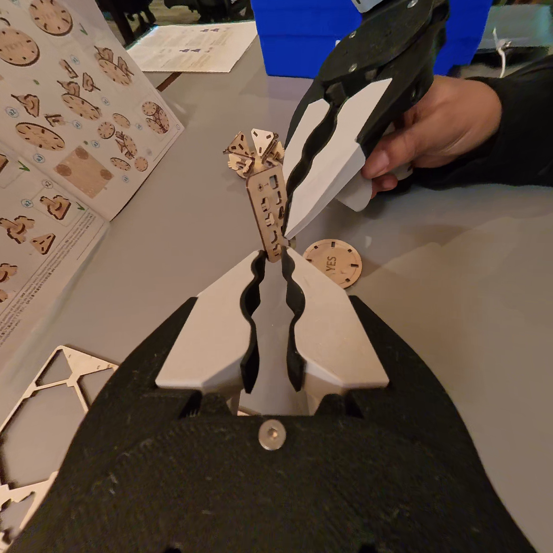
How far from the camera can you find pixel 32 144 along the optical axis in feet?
0.688

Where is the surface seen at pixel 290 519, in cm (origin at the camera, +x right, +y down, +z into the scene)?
(0.2, 4.1, 3.9)

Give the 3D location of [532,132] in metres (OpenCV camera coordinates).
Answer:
(0.200, -0.112, 0.181)

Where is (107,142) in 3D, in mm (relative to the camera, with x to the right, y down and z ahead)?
(-188, -150, 258)

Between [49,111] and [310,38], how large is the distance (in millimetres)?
330

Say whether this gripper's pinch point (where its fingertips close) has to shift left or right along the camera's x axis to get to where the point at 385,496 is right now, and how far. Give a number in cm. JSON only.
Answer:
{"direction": "right", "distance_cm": 2.0}

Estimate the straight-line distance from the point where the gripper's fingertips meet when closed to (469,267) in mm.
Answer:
166

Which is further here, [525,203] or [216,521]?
[525,203]

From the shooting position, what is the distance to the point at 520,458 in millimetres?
135

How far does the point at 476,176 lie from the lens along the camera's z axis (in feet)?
0.730

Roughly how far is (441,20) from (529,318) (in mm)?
203

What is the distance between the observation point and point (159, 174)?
299 mm

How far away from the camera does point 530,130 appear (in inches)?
7.09

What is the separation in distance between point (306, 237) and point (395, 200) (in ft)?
0.326

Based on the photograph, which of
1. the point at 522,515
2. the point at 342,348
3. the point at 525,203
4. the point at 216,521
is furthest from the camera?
the point at 525,203

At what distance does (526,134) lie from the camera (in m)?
0.182

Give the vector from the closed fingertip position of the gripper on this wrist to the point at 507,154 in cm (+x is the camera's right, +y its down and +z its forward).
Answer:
(19.3, -8.8, 4.1)

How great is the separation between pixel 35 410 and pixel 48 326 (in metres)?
0.071

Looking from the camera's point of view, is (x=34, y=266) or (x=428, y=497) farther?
(x=34, y=266)

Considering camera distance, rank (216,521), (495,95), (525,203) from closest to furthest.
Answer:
(216,521) → (495,95) → (525,203)

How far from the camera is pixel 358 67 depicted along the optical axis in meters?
0.143

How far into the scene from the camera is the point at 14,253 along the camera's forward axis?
0.194 metres

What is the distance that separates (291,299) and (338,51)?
0.599 ft

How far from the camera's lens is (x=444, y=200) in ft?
0.751

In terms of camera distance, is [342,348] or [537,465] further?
[537,465]

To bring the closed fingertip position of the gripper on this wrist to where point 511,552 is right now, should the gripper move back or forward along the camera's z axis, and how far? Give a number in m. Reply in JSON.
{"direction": "back", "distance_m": 0.114}

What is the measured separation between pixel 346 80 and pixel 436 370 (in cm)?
20.5
